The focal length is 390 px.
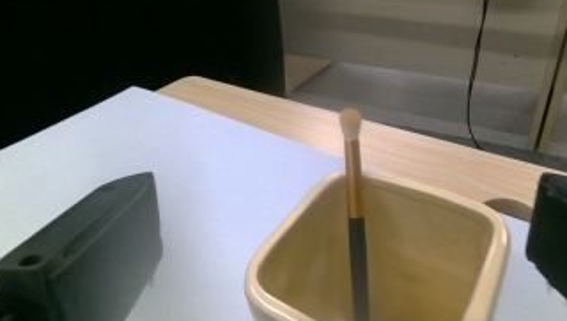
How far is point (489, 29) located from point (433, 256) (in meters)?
1.265

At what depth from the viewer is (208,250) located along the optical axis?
0.305 m

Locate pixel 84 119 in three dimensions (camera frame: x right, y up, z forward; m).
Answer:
(-0.272, 0.056, 0.543)

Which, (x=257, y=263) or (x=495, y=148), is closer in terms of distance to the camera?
(x=257, y=263)

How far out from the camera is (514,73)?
1224mm

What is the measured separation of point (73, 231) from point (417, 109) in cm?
174.8

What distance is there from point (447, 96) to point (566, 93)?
1.811 feet

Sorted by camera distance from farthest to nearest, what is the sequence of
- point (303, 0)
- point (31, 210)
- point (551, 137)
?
point (303, 0)
point (551, 137)
point (31, 210)

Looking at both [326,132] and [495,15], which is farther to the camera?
[495,15]

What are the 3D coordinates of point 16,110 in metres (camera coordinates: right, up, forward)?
(-0.576, 0.107, 0.863)

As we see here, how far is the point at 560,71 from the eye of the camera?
1.133 metres

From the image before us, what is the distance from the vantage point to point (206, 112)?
0.500 meters

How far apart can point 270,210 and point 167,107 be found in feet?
0.896

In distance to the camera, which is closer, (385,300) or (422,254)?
(422,254)

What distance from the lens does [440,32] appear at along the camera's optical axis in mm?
1300

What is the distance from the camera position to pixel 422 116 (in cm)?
162.7

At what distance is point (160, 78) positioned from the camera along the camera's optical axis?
1.150m

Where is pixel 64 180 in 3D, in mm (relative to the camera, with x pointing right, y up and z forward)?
(-234, -21, 425)

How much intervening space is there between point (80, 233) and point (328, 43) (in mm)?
1655

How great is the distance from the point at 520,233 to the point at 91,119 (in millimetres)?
523

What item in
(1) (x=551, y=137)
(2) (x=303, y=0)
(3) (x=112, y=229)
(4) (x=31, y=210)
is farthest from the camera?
(2) (x=303, y=0)

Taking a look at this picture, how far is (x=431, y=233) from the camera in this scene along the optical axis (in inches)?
6.72

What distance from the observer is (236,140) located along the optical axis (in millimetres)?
432
